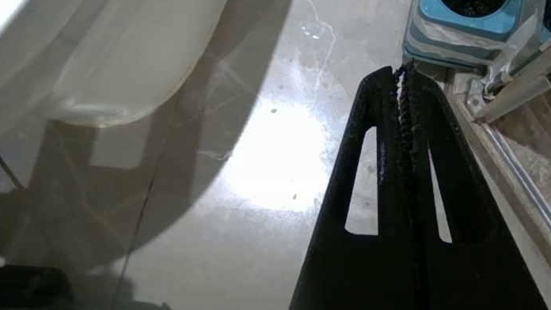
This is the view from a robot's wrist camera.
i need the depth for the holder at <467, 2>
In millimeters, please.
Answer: 501 mm
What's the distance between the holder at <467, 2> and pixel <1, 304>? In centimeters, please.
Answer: 49.2 cm
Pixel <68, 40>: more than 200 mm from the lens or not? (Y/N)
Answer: Y
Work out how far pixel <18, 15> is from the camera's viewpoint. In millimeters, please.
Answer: 286 mm
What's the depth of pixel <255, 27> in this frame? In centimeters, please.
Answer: 67.3 cm
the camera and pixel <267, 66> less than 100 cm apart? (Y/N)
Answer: Y
